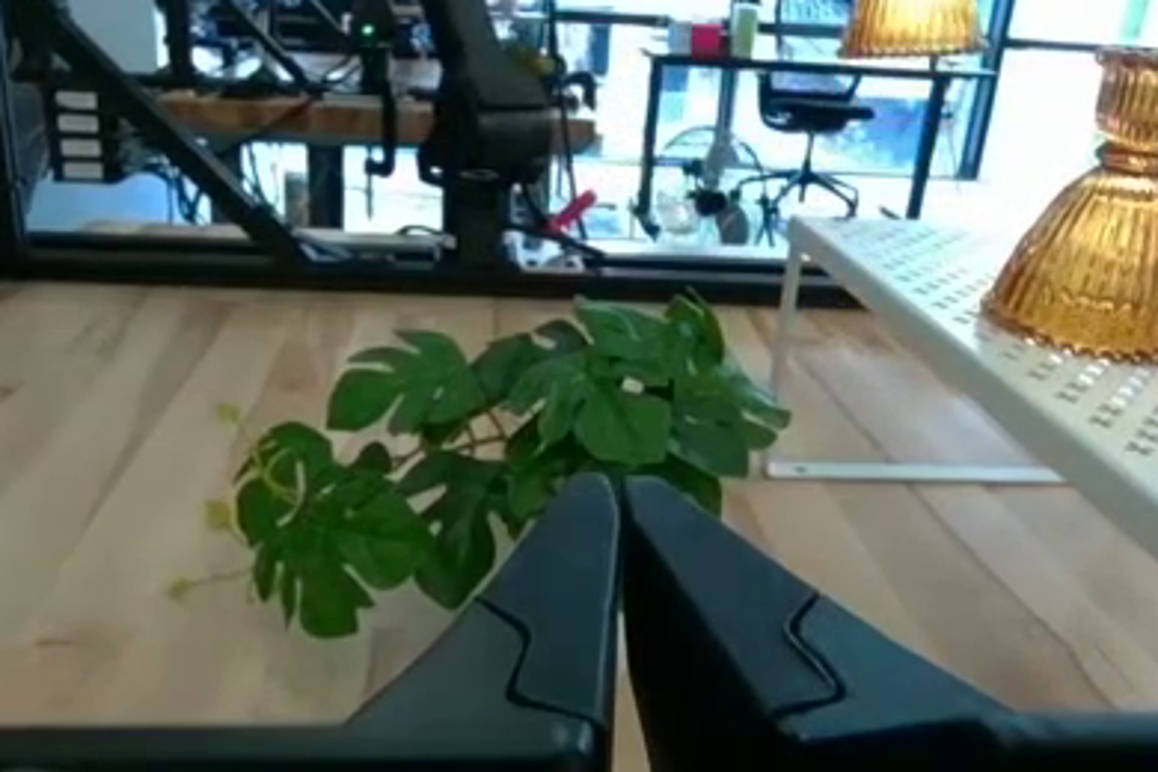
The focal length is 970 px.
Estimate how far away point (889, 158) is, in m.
3.47
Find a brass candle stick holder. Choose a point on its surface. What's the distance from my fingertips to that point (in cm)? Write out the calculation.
Where the fingertips would meet: pixel (640, 534), depth ≈ 10.9 cm
Brass candle stick holder: pixel (1094, 292), depth ≈ 30.0 cm
Ahead = object depth − fingertip depth = 30.0 − 10.9 = 19.1 cm
Right of the fingertips ≈ 16.0 cm
Down from the fingertips ≈ -4.2 cm
Distance = √(ahead² + right² + down²) = √(19.1² + 16.0² + (-4.2)²) = 25.3 cm
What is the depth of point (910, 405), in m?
0.61
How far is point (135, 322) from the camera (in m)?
0.66
